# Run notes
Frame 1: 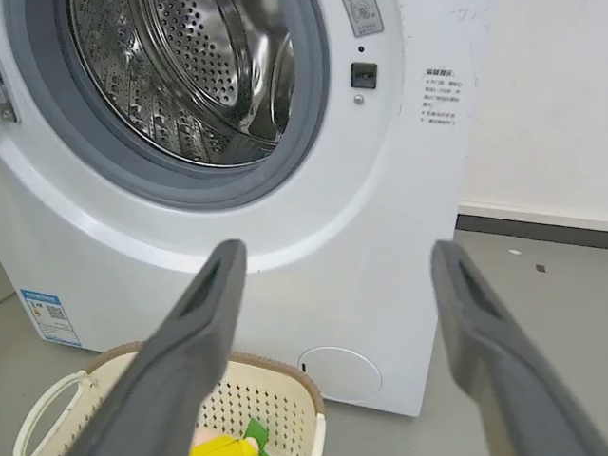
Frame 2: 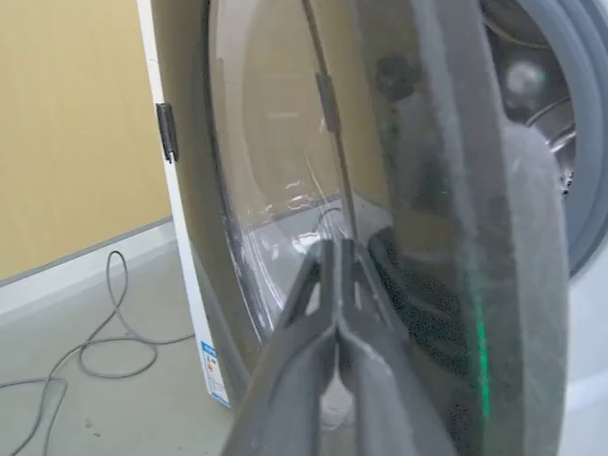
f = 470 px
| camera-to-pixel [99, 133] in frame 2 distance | 107.7 cm |
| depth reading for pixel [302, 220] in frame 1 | 51.1 cm |
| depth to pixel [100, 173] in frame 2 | 110.3 cm |
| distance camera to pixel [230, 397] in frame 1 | 60.2 cm |
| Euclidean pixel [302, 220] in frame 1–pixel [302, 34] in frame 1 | 19.3 cm |
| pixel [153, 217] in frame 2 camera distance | 124.0 cm |
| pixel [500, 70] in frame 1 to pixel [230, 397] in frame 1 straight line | 70.2 cm |
